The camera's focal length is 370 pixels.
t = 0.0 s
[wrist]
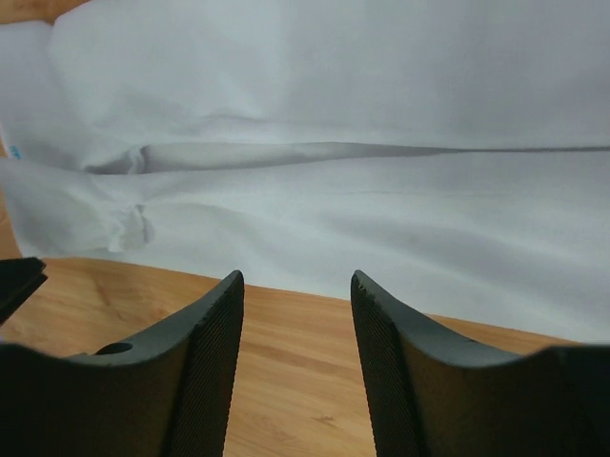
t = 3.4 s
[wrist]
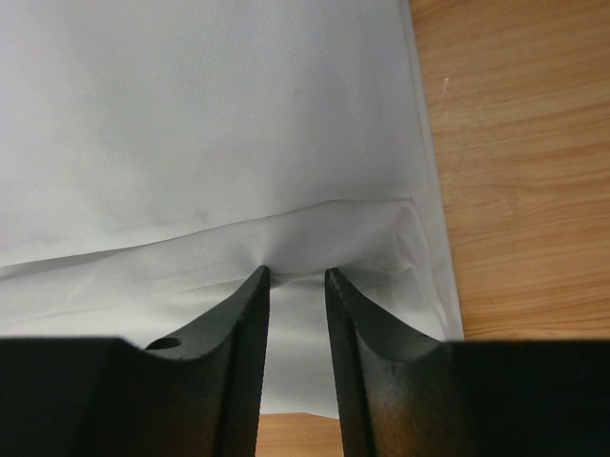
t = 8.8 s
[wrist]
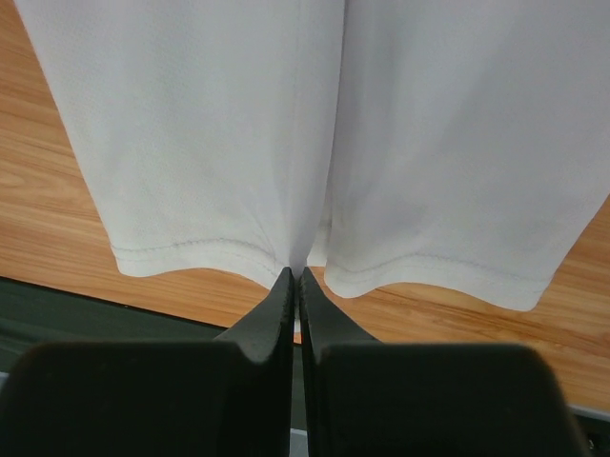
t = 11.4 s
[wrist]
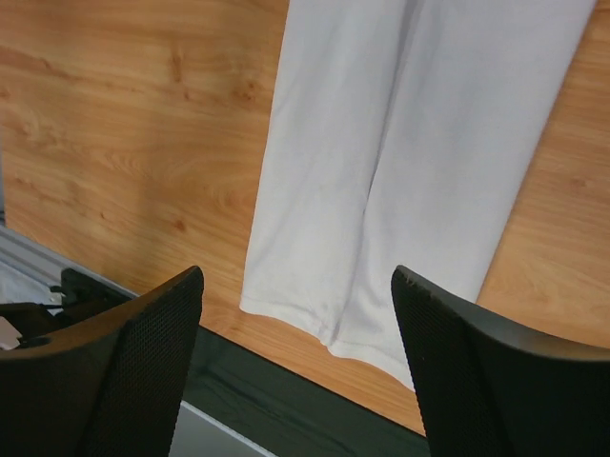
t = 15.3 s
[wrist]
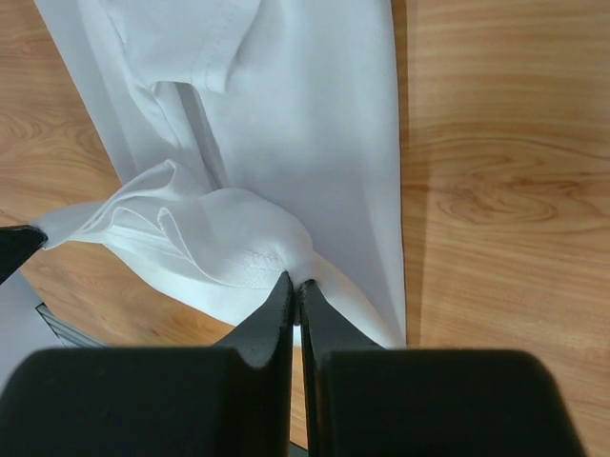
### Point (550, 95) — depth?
12.6 cm

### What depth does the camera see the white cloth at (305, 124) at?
17.5 cm

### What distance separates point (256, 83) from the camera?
17.5 cm

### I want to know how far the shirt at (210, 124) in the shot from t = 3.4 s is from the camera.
12.8 cm

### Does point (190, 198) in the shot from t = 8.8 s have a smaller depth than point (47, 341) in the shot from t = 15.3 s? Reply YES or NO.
YES

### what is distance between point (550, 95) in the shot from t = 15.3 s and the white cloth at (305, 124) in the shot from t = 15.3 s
9.7 cm

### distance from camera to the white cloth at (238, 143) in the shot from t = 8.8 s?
14.8 cm

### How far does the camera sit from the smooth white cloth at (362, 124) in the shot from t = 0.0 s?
21.8 cm

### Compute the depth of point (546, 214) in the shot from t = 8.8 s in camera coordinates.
15.8 cm

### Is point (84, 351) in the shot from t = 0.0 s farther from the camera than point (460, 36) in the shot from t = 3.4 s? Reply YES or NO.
YES

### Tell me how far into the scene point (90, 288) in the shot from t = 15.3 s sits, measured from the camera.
49.3 cm

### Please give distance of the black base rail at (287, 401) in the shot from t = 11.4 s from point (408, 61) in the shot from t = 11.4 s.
35.8 cm

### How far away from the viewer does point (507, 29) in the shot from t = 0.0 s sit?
17.1 cm

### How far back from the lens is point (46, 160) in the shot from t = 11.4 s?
50.0 cm

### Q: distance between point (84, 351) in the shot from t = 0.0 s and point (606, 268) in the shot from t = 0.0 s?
57.4 cm

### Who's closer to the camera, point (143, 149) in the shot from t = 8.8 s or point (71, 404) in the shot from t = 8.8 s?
point (71, 404) in the shot from t = 8.8 s

